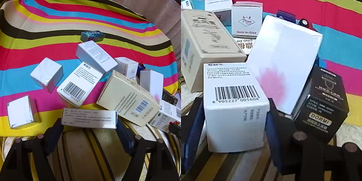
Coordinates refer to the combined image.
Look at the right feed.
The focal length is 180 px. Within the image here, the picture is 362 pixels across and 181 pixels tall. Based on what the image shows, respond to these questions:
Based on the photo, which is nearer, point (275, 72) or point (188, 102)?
point (188, 102)

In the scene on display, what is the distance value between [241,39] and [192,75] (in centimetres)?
9.3

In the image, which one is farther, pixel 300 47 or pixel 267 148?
pixel 300 47

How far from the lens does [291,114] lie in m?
0.173

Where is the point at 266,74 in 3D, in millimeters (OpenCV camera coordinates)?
(-4, -16, 176)

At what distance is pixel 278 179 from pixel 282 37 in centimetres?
12.9

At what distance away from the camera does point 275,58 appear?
17.4 centimetres

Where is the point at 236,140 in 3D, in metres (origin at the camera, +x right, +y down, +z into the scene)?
(-0.021, 0.033, 0.110)

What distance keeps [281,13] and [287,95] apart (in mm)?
120

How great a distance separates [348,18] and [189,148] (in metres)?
0.315

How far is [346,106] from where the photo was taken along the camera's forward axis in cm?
13.6

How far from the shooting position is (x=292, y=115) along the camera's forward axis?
163 mm

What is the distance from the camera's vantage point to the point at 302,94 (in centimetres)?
16.1

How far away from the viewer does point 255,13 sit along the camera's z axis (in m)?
0.201

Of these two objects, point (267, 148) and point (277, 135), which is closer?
point (277, 135)

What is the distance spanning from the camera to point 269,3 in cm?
27.8

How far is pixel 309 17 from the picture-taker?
0.897 ft
